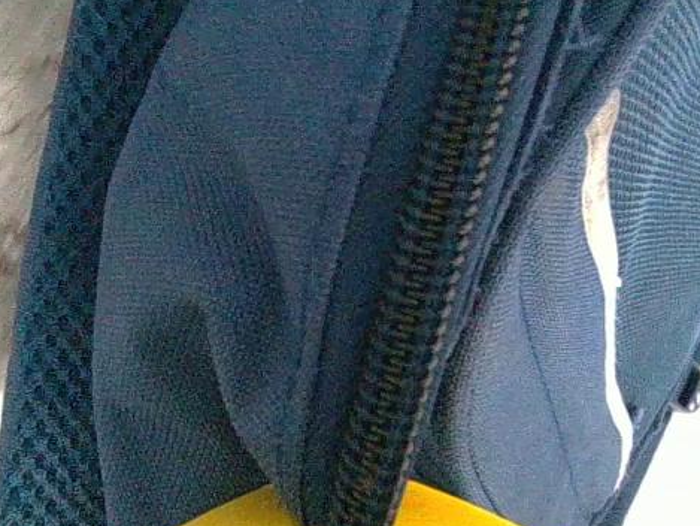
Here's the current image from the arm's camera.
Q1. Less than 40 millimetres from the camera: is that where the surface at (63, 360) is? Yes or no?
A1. no

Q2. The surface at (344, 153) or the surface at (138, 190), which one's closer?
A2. the surface at (344, 153)

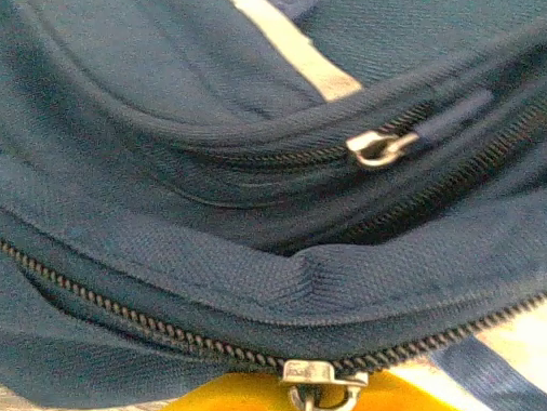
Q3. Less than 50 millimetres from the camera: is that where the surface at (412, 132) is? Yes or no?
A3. no

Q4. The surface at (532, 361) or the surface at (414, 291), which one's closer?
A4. the surface at (414, 291)

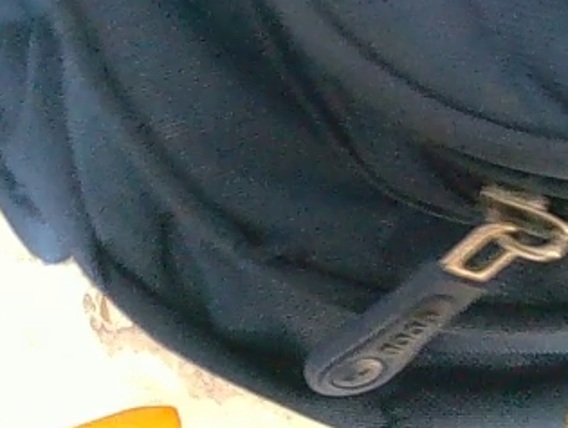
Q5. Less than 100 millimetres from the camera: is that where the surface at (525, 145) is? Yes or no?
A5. yes

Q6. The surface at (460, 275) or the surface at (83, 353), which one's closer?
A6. the surface at (460, 275)

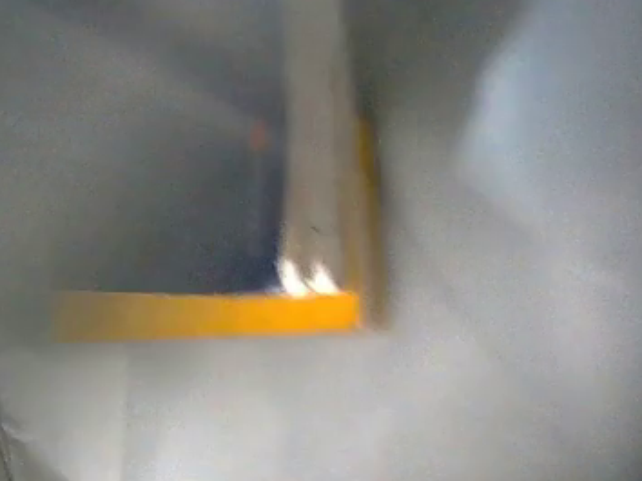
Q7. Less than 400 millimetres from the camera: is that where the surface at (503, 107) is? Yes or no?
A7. yes

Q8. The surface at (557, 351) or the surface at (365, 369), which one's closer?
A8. the surface at (557, 351)

